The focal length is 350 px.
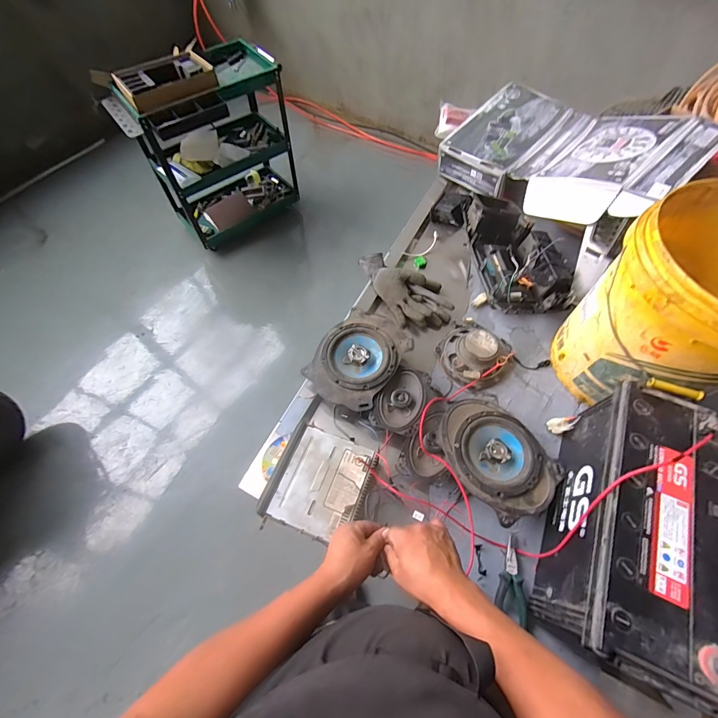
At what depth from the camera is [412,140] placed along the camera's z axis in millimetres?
2129

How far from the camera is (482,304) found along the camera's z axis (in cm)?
89.0

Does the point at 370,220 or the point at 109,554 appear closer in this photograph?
the point at 109,554

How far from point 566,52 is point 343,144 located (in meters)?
1.24

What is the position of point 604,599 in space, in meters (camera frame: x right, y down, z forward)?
(0.306, 0.300, 0.440)

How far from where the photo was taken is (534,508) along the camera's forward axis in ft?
2.03

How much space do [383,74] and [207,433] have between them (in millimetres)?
2029

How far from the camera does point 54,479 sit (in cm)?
134.2

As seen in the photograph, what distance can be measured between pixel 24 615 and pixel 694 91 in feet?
8.41

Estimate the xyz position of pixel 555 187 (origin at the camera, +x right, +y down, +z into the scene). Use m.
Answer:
(0.460, -0.401, 0.826)

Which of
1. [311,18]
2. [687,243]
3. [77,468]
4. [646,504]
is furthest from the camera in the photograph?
[311,18]

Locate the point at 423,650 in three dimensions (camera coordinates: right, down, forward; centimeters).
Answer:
(6.3, 28.6, 34.6)

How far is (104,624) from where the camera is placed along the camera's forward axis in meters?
1.20

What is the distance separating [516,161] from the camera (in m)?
0.93

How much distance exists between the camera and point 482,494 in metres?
0.64

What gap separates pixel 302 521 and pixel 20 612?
120.3cm

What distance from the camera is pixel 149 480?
145.4 centimetres

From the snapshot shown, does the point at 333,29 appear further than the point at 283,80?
No

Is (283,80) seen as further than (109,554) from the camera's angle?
Yes

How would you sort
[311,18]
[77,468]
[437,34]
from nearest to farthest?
1. [77,468]
2. [437,34]
3. [311,18]

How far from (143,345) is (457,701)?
208.1 centimetres

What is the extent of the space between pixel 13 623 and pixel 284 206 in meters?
2.18

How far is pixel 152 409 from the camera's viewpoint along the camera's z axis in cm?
166.0
